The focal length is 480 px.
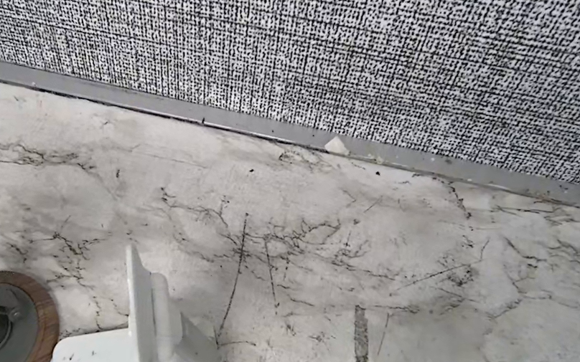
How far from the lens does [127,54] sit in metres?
0.453

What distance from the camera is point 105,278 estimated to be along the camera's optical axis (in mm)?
337

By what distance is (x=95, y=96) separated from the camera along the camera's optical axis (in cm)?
46.1

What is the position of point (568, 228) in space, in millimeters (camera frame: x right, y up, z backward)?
(212, -39, -414)

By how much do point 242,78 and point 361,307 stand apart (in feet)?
0.721

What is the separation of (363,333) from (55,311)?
0.219 m

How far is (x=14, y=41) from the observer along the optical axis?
0.462m

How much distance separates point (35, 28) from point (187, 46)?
15.2 centimetres

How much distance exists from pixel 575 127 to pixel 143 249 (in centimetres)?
35.4

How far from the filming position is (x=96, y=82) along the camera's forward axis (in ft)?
1.561

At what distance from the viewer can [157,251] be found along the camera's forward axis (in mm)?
356

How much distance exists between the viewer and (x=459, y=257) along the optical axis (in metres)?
0.386

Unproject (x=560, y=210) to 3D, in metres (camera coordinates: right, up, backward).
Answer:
(0.210, -0.026, -0.424)

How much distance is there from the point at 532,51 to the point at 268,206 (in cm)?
21.6

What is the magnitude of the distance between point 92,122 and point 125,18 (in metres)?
0.089

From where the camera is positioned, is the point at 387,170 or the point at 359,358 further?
the point at 387,170

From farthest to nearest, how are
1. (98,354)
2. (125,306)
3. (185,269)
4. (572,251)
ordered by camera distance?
1. (572,251)
2. (185,269)
3. (125,306)
4. (98,354)

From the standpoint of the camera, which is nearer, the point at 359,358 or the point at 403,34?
the point at 359,358

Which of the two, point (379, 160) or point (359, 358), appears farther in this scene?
point (379, 160)

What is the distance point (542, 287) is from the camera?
0.380 metres

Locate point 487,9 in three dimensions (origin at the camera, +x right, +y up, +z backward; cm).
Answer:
(13.2, 10.8, -38.2)

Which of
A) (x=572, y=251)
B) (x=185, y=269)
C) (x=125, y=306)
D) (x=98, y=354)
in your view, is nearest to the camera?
(x=98, y=354)

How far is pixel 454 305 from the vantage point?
36.2cm
